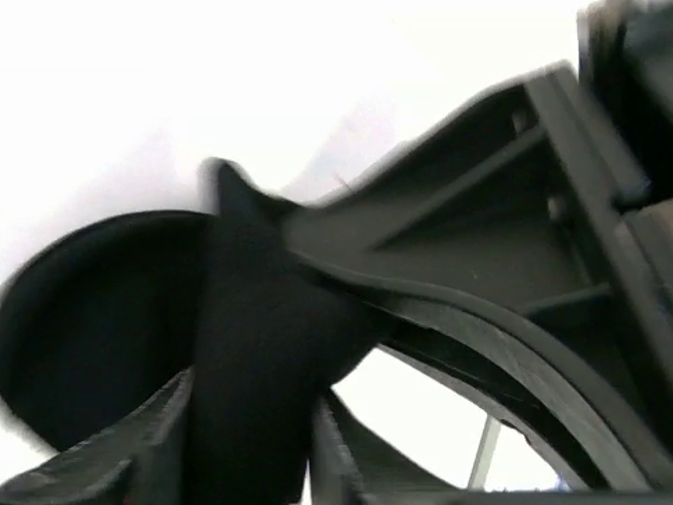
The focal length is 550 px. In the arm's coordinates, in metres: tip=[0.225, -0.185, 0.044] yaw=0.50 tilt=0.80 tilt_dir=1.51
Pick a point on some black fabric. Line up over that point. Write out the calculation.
Black fabric: pixel (280, 337)
Going straight down, the gripper lands at: (255, 385)
Gap right in the image: about -0.004 m
Gap up in the image: about 0.019 m
Image right, in the arm's axes = (cos(yaw), sin(yaw)) = (cos(0.50), sin(0.50)) = (0.878, 0.479)
Image up, in the arm's axes = (-sin(yaw), cos(yaw)) = (-0.479, 0.878)
Move = gap right * image right + gap up * image up = -0.004 * (0.878, 0.479) + 0.019 * (-0.479, 0.878) = (-0.013, 0.015) m
Goal = tip + move = (0.225, -0.185) + (-0.013, 0.015) = (0.212, -0.170) m
Length of the move = sqrt((-0.013)^2 + 0.015^2) = 0.01985 m
Lined up before the move (within 0.02 m)? 0.01985 < 0.02, so yes
